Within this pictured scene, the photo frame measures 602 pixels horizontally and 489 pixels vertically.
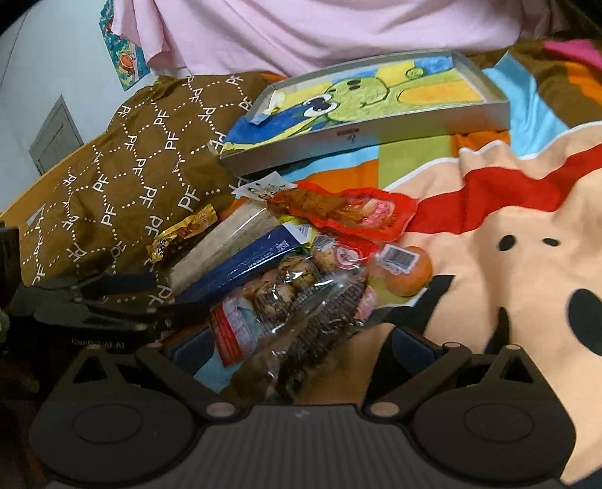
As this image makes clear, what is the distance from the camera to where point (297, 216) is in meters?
0.270

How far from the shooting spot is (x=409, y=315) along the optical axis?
0.172 meters

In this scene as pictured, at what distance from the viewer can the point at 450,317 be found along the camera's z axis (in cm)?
15.7

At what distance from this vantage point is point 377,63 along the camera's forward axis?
0.394 metres

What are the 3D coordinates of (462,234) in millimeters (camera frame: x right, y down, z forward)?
(132, -23, 205)

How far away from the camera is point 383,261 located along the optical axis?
0.189 metres

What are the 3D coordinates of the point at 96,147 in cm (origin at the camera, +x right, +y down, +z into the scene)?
(-40.5, -22.3, 39.9)

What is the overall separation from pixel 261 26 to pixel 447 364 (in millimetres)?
638

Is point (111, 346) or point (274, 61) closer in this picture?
point (111, 346)

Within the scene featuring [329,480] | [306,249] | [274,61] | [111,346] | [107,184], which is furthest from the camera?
[274,61]

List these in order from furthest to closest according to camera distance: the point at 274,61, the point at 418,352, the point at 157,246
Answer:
the point at 274,61 → the point at 157,246 → the point at 418,352

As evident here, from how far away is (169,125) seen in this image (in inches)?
15.82

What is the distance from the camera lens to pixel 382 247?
0.661ft

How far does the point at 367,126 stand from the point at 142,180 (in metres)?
0.356

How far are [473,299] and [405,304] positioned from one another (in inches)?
1.92

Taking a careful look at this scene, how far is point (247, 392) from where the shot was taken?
0.167m

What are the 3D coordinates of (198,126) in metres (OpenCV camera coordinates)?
(-0.165, -0.212, 0.378)

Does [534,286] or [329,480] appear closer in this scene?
[329,480]

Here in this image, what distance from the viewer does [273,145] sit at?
302 mm

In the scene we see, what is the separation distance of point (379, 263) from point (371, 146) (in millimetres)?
160

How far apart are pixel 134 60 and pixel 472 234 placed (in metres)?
1.008

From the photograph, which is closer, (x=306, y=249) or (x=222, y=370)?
(x=222, y=370)

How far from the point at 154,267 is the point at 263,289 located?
0.181 metres
